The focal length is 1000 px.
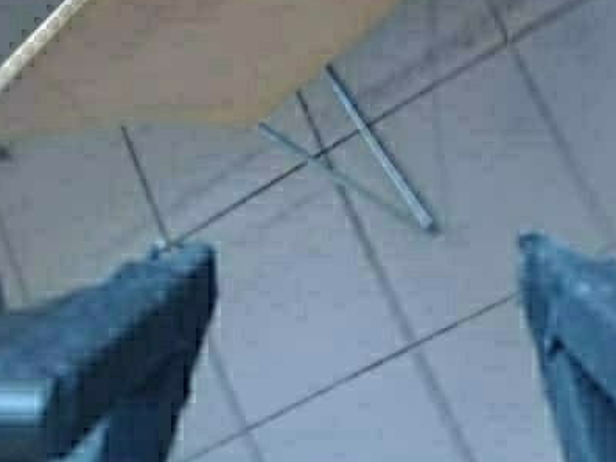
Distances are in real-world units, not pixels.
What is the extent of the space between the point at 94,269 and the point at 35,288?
11.4cm

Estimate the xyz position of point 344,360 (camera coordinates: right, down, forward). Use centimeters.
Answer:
(4.8, 16.9, 133.1)

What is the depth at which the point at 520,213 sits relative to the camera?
1.22 metres

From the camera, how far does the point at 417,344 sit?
1.28 meters

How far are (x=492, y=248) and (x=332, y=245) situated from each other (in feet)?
0.72

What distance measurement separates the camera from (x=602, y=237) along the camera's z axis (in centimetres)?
116.8

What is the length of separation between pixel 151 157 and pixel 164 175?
33 mm

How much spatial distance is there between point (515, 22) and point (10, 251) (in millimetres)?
846

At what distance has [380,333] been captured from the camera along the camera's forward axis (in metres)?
1.31

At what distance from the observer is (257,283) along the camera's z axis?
54.84 inches

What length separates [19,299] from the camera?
1584 millimetres

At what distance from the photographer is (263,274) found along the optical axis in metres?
1.39

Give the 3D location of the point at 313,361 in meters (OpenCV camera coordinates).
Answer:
(0.008, 0.173, 1.353)

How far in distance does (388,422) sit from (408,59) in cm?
46.7

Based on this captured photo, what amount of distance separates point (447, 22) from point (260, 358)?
0.51 m

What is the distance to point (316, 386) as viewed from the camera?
4.430 feet

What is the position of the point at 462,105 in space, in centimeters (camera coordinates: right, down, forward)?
(19.4, -15.9, 125.7)

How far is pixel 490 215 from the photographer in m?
1.24
